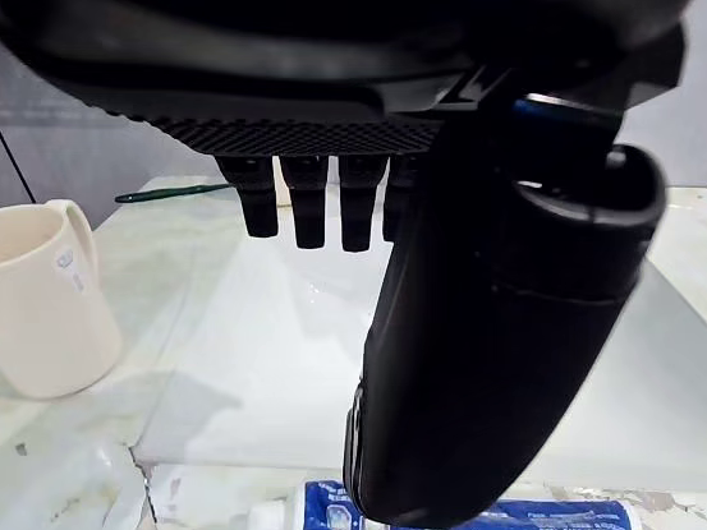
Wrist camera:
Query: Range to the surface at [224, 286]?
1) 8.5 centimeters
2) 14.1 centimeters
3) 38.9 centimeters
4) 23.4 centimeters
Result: 3
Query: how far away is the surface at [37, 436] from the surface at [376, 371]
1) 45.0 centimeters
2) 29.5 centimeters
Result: 2
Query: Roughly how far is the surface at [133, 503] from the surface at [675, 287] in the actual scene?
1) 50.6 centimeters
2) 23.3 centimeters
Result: 1
